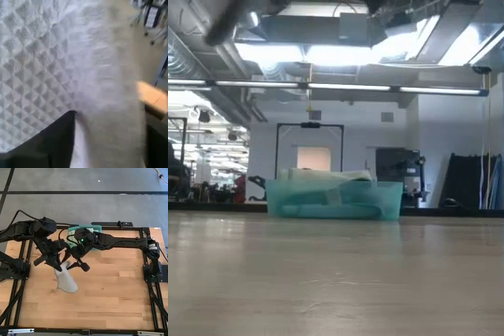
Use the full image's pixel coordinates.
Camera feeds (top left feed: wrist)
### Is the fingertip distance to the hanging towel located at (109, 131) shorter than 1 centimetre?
no

